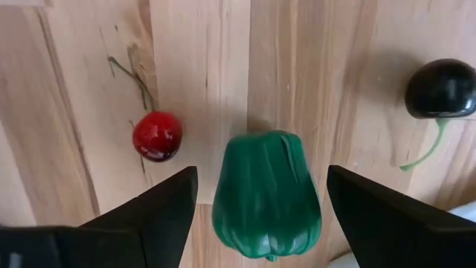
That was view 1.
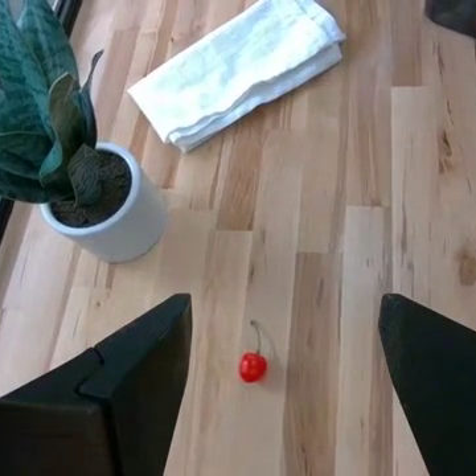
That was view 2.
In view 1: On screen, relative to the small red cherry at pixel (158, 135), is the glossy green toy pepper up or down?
down
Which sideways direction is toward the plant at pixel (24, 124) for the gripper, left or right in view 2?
left
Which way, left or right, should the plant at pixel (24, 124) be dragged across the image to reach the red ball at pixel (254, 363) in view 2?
right
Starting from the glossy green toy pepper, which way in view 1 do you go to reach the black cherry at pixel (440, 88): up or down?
up
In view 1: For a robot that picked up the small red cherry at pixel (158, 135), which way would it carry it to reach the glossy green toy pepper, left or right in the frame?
right
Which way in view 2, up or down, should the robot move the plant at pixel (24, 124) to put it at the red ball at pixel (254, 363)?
down
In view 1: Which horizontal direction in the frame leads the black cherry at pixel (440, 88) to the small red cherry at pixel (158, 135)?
left
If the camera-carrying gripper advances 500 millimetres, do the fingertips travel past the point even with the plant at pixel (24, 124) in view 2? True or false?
true
